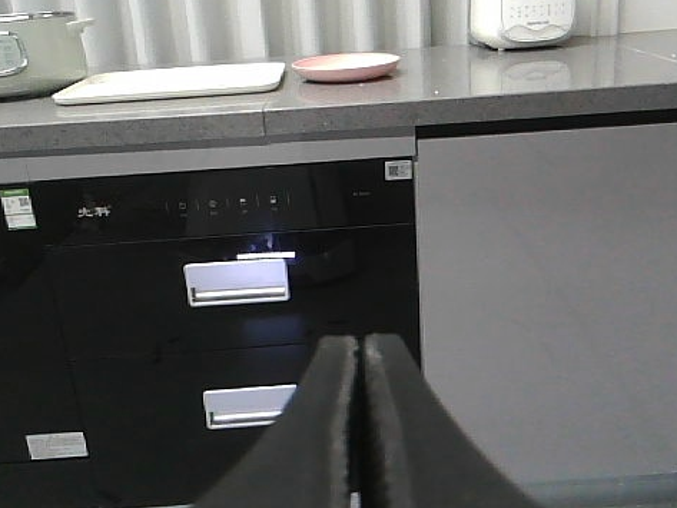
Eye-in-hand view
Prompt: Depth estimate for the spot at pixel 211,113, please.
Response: 103.7 cm.

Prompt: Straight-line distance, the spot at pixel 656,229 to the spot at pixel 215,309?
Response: 71.4 cm.

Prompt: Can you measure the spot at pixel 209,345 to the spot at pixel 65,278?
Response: 25.3 cm.

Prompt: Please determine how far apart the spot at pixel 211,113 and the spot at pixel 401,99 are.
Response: 28.0 cm.

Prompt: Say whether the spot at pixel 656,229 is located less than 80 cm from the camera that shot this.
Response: No.

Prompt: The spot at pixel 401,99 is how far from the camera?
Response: 103.9 cm.

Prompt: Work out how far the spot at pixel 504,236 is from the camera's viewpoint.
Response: 111.6 cm.

